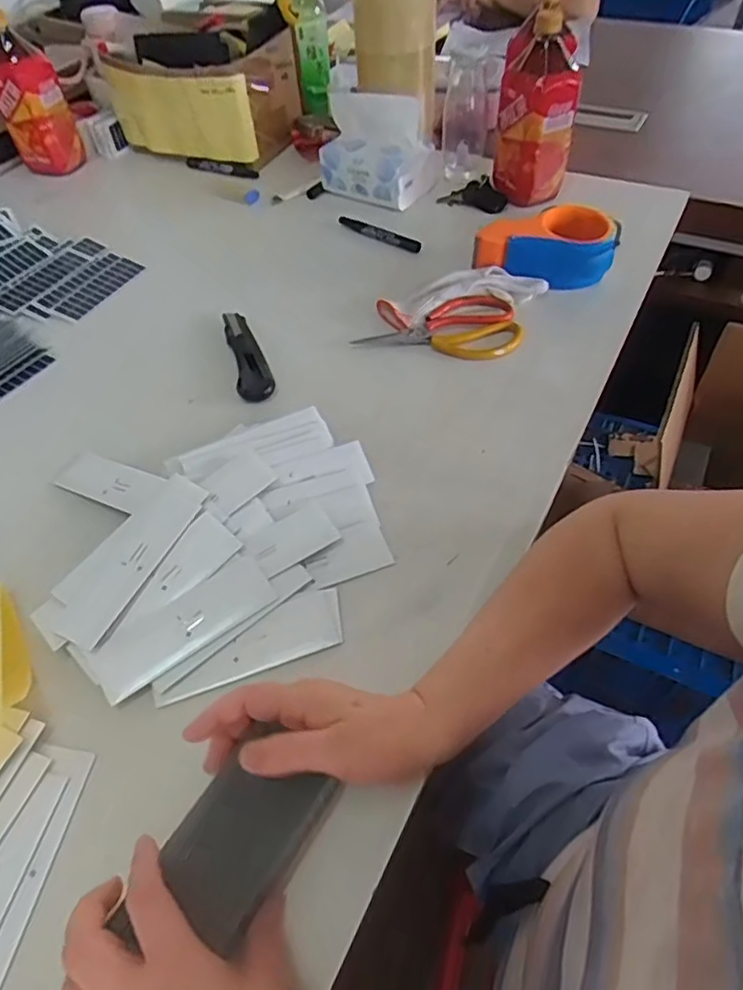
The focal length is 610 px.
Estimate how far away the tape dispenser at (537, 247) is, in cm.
72.0
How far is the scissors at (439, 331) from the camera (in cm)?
67.4
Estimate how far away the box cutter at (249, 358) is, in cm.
66.6
